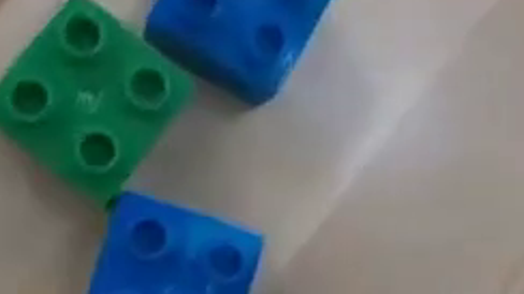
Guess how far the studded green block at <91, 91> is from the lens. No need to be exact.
14 centimeters
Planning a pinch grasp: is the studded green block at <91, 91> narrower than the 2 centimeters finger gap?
No
